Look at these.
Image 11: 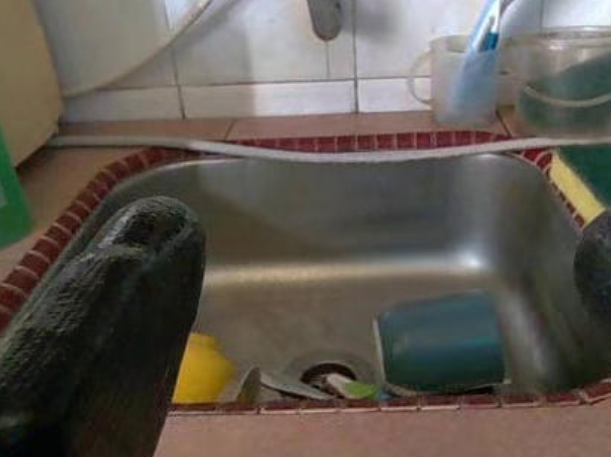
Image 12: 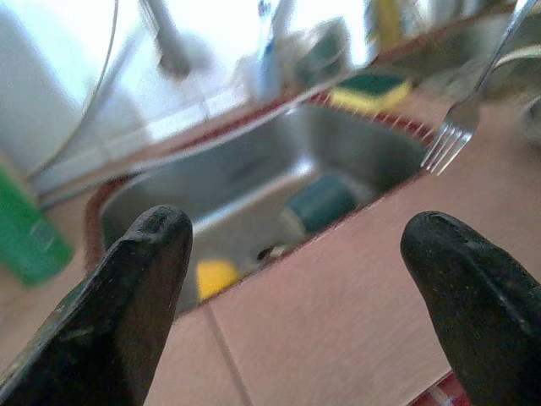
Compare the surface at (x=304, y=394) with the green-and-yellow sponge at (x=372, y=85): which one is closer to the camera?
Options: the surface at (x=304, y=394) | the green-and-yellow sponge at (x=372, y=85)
the surface at (x=304, y=394)
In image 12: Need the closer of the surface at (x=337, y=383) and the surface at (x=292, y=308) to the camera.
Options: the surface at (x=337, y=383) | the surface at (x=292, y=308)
the surface at (x=337, y=383)
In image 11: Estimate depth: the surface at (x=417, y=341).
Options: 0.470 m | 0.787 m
0.470 m
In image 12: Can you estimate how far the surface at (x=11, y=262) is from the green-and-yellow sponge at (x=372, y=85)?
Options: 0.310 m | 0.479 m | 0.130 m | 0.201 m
0.479 m
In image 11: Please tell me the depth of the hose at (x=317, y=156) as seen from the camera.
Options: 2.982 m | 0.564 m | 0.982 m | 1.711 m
0.564 m
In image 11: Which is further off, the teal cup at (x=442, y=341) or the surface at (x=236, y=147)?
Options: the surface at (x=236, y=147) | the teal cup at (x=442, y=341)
the surface at (x=236, y=147)
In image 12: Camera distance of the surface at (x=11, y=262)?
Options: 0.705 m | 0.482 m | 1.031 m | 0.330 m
0.330 m
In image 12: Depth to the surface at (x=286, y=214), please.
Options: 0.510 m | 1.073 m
0.510 m
